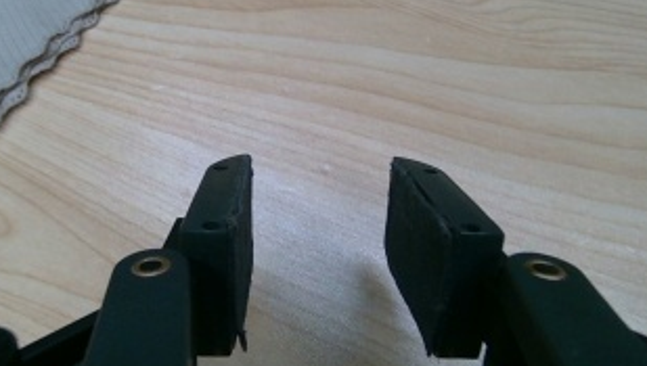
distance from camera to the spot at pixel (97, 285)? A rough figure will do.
The spot at pixel (97, 285) sits about 0.11 m away.
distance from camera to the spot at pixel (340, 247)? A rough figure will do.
The spot at pixel (340, 247) sits about 0.12 m away.
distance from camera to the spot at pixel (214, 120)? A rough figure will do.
The spot at pixel (214, 120) sits about 0.14 m away.
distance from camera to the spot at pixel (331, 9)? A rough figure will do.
The spot at pixel (331, 9) sits about 0.17 m away.
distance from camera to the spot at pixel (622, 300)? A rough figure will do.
The spot at pixel (622, 300) sits about 0.12 m away.
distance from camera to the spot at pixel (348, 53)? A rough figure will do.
The spot at pixel (348, 53) sits about 0.16 m away.
